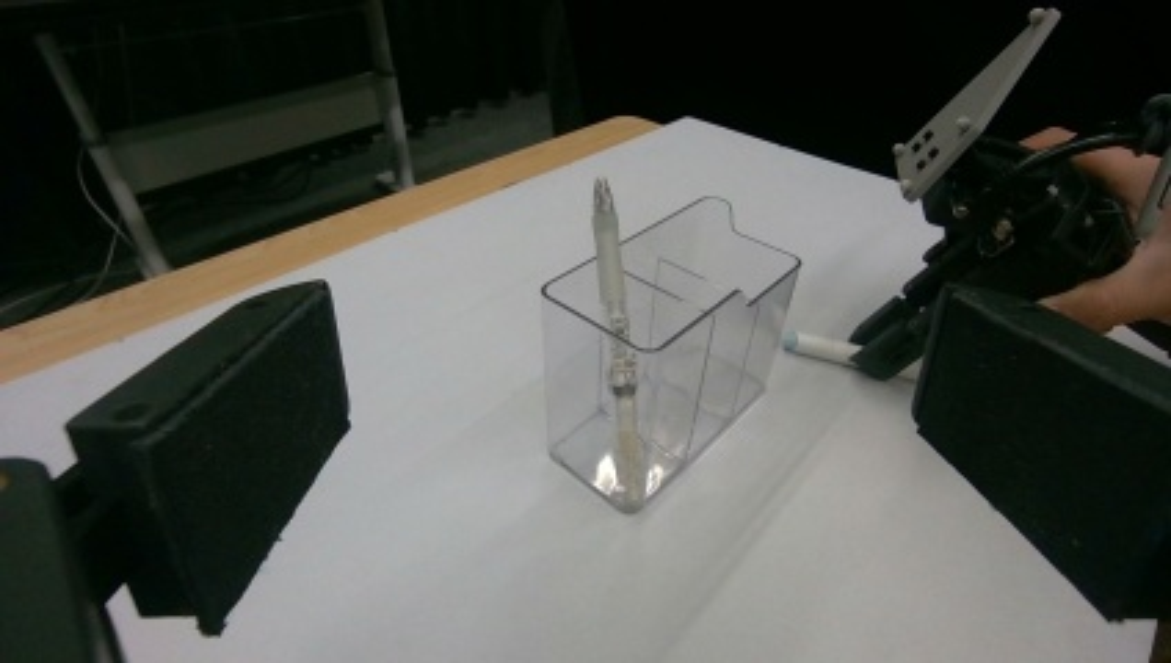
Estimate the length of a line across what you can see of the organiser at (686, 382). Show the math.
True span: about 15.1 cm
Edge pixels: (548, 444), (753, 239)
Span in pixels = sqrt((753 - 548)^2 + (444 - 239)^2) = 290 px
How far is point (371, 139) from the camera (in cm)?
236.6
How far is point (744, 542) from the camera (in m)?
0.273
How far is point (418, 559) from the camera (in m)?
0.266
